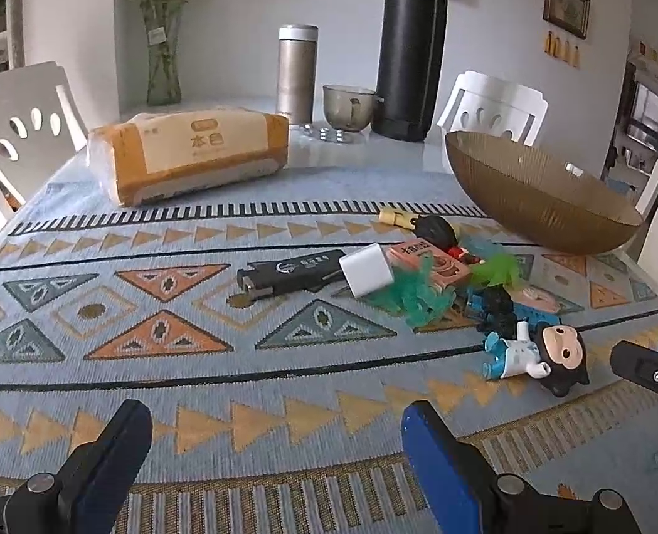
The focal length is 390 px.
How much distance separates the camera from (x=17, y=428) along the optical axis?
5.19 inches

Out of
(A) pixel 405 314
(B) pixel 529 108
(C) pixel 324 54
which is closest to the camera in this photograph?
(A) pixel 405 314

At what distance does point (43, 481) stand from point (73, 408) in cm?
11.9

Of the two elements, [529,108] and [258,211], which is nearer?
[258,211]

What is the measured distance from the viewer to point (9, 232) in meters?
0.281

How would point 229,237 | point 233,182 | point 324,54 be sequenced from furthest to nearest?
point 324,54
point 233,182
point 229,237

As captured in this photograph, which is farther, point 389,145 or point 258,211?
point 389,145

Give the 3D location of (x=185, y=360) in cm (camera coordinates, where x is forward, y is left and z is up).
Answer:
(19.4, 7.7, -5.0)

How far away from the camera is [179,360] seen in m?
0.193

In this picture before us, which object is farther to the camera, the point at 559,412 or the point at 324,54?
the point at 324,54

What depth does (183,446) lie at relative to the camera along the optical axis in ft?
0.492

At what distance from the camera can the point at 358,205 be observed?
1.302 ft

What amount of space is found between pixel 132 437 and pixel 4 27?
1024 millimetres

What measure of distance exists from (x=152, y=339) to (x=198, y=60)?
93.6 cm

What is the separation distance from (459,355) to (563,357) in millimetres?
67

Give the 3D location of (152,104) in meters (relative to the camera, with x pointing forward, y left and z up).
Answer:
(0.869, 0.441, 0.438)

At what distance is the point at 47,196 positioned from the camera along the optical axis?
352 mm

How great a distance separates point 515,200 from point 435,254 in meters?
0.119

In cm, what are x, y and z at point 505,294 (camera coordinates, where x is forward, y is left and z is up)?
(24.0, -11.9, -1.6)

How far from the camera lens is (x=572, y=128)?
1307mm

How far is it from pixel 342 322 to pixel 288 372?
0.055m

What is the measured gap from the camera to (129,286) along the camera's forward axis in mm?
241

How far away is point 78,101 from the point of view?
0.711 m
